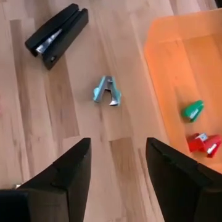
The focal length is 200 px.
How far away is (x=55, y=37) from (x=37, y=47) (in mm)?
36

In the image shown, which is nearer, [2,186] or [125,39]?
[2,186]

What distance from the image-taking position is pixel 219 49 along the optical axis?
391 millimetres

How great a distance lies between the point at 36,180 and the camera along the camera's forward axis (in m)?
0.062

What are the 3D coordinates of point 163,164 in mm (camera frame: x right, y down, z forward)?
(21, 22, 82)

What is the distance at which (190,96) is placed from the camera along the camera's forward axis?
0.363 m

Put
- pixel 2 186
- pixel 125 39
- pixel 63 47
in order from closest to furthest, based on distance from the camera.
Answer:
1. pixel 2 186
2. pixel 63 47
3. pixel 125 39

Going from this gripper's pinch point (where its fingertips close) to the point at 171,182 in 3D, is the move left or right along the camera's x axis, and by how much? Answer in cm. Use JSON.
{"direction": "right", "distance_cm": 1.7}

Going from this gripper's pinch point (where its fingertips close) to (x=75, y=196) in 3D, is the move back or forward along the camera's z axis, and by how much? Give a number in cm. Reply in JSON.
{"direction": "back", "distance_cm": 4.1}

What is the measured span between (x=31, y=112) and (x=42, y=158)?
0.249 ft

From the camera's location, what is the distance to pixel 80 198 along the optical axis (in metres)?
0.077

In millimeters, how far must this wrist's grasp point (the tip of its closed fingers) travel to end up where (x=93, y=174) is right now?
224

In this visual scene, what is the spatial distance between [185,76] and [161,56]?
0.190 feet

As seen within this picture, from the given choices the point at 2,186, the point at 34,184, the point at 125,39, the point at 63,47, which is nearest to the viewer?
the point at 34,184

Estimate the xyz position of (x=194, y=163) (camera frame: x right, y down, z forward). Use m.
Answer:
(0.031, 0.020, 0.076)

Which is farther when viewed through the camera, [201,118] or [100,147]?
[201,118]

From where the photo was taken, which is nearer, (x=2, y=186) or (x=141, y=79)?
(x=2, y=186)

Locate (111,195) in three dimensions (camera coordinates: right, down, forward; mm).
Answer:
(1, 133, 312)

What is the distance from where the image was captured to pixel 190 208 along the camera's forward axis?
0.212 ft

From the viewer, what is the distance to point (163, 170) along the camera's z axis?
84 mm

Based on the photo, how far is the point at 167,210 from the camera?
0.082 m

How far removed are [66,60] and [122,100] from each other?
12.3 centimetres

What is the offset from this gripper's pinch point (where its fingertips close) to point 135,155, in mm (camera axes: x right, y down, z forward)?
(34, 54, 220)

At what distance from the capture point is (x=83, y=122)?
331 mm

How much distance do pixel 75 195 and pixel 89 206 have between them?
265mm

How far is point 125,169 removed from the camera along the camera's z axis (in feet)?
1.059
